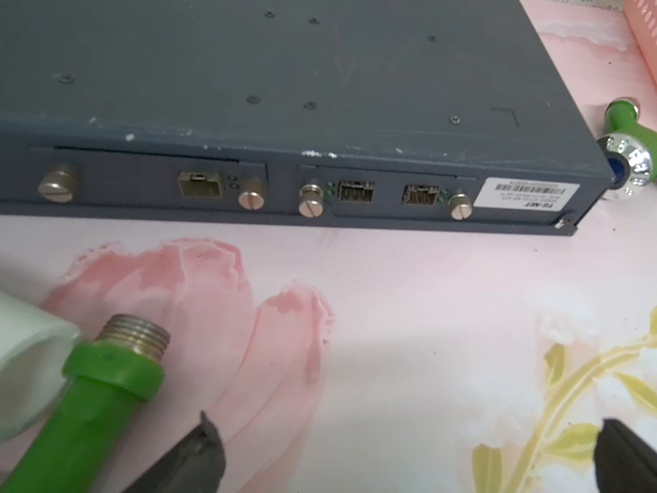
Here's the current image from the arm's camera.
Could you estimate how far the spot at pixel x=497, y=177 is from the camera?
A: 27.7 inches
B: 13.5 inches
C: 6.6 inches
D: 56.9 inches
Answer: C
What distance is the spot at pixel x=0, y=217 from the camera at?
A: 7.6 inches
B: 3.9 inches
Answer: A
Determine the distance from the spot at pixel x=487, y=322 to the spot at pixel x=595, y=301.
A: 2.5 inches
B: 3.5 inches
Answer: A
Along the viewing direction, how far away is the spot at pixel x=487, y=322?
A: 14.0 inches
B: 6.7 inches
C: 3.2 inches
D: 1.6 inches
Answer: B
The spot at pixel x=438, y=195 is how far from the camera?
A: 1.0 inches
B: 6.9 inches
C: 3.7 inches
D: 1.9 inches
Answer: B
Looking at this photo, what's the depth of the spot at pixel x=172, y=286?
A: 10.5 inches
B: 7.0 inches
C: 4.7 inches
Answer: B
